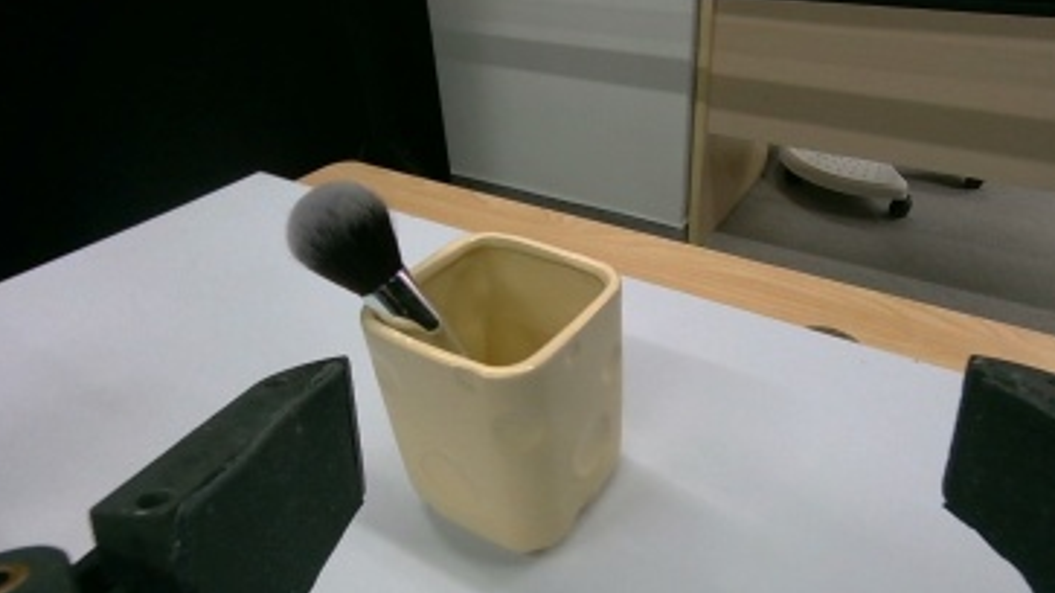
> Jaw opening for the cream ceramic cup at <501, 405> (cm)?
9.4 centimeters wide.
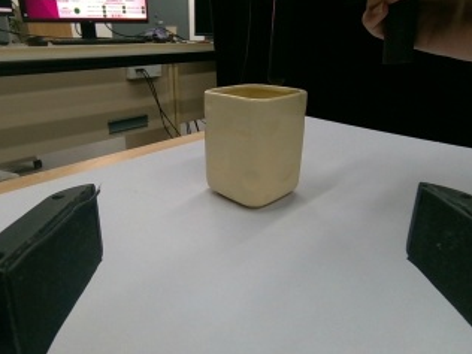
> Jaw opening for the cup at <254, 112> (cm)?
9.8 centimeters wide.
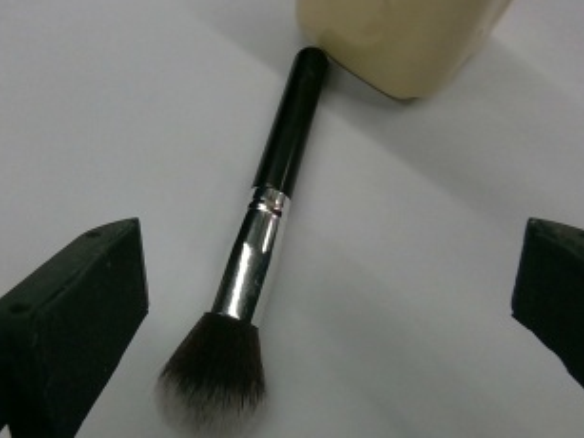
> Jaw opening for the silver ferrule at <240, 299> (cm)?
1.6 centimeters wide.
